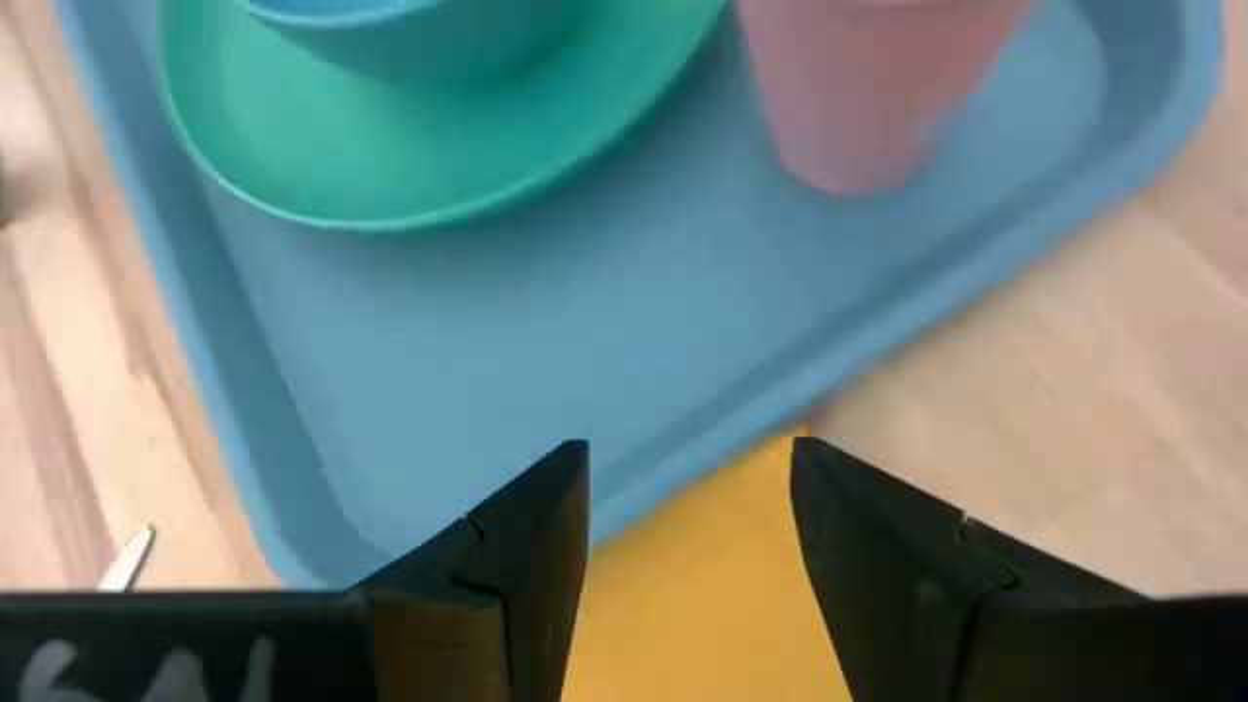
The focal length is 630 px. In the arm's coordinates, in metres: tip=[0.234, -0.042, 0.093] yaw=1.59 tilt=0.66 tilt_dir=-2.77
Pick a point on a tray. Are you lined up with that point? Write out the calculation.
Tray: pixel (644, 314)
Spot straight below the gripper: (740, 490)
Offset right in the image ~ -0.032 m
Offset up in the image ~ 0.062 m
Image right, in the arm's axes = (cos(yaw), sin(yaw)) = (cos(1.59), sin(1.59)) = (-0.019, 1.000)
Image up, in the arm's axes = (-sin(yaw), cos(yaw)) = (-1.000, -0.019)
Move = offset right * image right + offset up * image up = -0.032 * (-0.019, 1.000) + 0.062 * (-1.000, -0.019) = (-0.061, -0.033) m
New position = tip + move = (0.234, -0.042) + (-0.061, -0.033) = (0.173, -0.075) m
Distance to move = sqrt((-0.061)**2 + (-0.033)**2) = 0.069 m
Lined up (within 0.02 m)? 0.069 >= 0.02, so no
